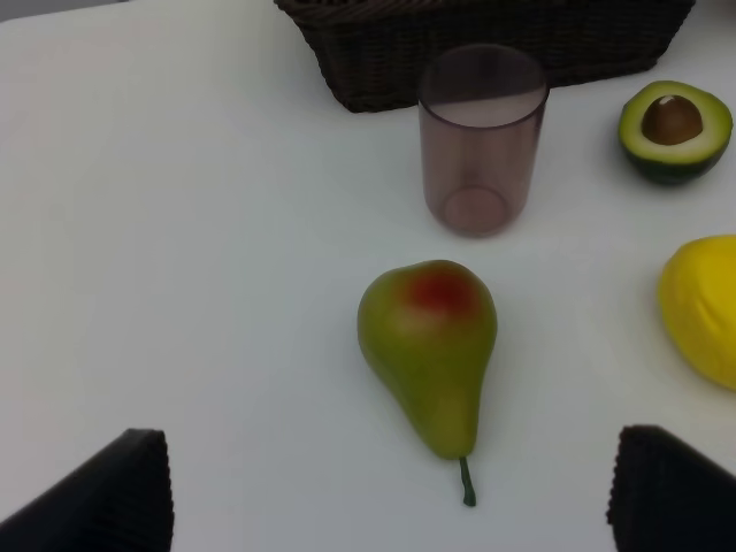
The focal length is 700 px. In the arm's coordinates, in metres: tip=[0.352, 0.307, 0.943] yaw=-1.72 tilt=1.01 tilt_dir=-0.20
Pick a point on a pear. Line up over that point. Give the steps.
Pear: pixel (427, 351)
Going straight down, the gripper lands: below the picture
Gap right in the picture ~ 0.035 m
Gap up in the picture ~ 0.115 m
Picture right, in the arm's axes = (cos(yaw), sin(yaw)) = (cos(-1.72), sin(-1.72)) = (-0.149, -0.989)
Picture up, in the arm's axes = (-sin(yaw), cos(yaw)) = (0.989, -0.149)
Move = gap right * picture right + gap up * picture up = 0.035 * (-0.149, -0.989) + 0.115 * (0.989, -0.149) = (0.109, -0.052) m
New position = tip + move = (0.352, 0.307) + (0.109, -0.052) = (0.461, 0.255) m
Length of the move = sqrt(0.109**2 + (-0.052)**2) = 0.121 m
Lined up already (within 0.02 m)? 0.121 >= 0.02, so no
